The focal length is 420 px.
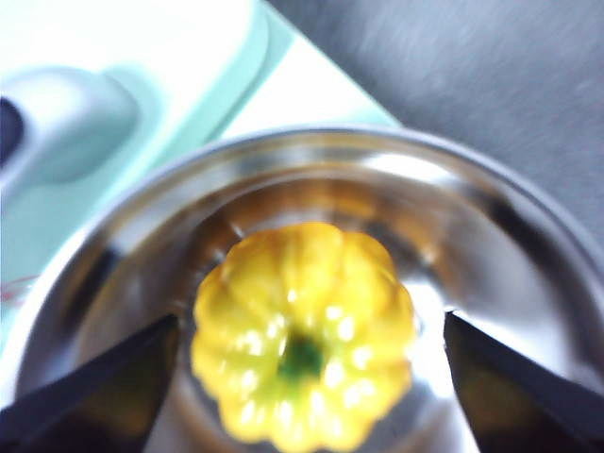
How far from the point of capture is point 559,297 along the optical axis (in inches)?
4.19

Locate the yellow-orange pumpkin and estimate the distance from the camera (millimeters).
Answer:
(302, 330), 130 millimeters

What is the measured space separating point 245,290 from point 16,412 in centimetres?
6.5

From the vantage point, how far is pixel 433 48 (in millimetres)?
232

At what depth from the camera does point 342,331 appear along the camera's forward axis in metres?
0.131

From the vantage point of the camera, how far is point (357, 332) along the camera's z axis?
13.2 cm

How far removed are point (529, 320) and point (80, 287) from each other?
11.4 centimetres

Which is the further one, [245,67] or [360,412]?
[245,67]

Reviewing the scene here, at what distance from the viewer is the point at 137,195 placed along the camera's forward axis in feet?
0.315

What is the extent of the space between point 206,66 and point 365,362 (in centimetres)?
10.9

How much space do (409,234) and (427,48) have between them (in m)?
0.140

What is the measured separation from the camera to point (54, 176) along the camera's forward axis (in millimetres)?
132

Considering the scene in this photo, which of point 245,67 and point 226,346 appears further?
point 245,67

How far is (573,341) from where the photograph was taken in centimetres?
10.6

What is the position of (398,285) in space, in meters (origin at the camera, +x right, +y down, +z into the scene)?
(0.029, 0.020, 0.140)

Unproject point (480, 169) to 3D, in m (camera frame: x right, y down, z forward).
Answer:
(0.040, -0.013, 0.100)

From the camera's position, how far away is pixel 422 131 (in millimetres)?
235

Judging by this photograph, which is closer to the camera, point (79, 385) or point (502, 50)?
point (79, 385)
